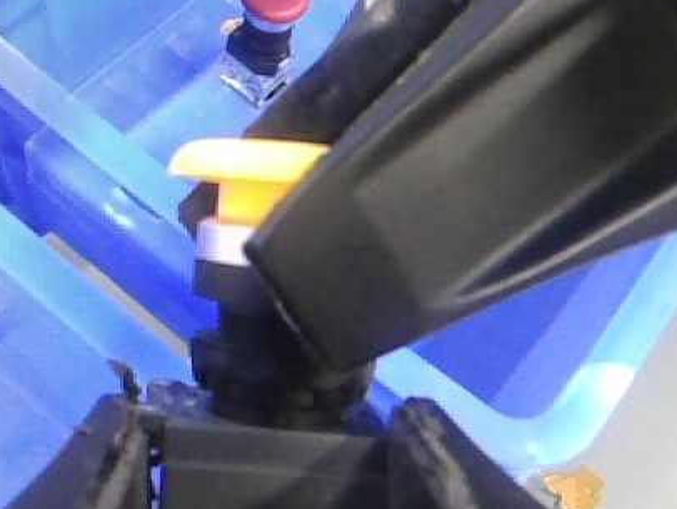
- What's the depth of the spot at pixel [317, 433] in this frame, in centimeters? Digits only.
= 10.0
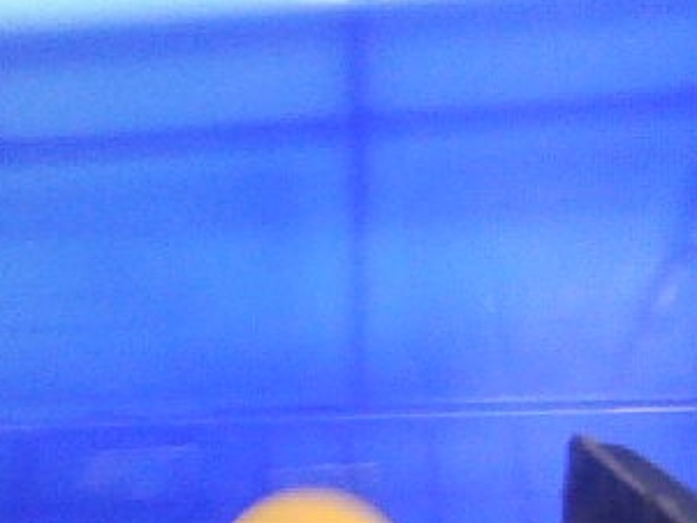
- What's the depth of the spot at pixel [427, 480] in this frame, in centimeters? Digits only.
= 30.8
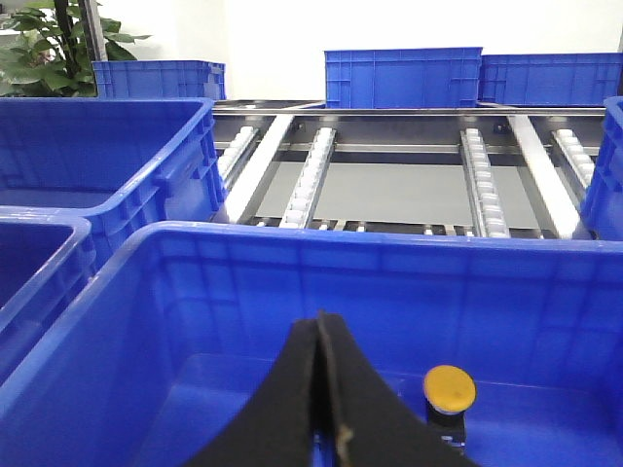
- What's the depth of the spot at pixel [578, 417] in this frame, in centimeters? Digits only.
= 42.5
